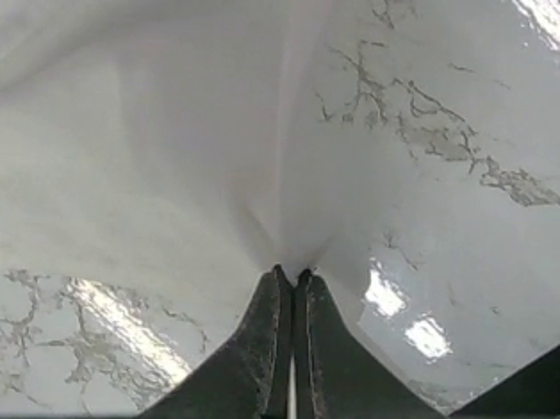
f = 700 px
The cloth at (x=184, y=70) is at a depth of 24.7 cm.
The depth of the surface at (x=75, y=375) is 31.2 cm.
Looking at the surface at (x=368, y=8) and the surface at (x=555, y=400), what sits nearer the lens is the surface at (x=368, y=8).
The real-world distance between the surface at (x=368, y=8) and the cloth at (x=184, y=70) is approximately 6.8 cm.
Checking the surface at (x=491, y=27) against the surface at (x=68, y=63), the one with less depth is the surface at (x=491, y=27).
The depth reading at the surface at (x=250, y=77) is 24.3 cm.
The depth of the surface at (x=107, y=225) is 27.9 cm.
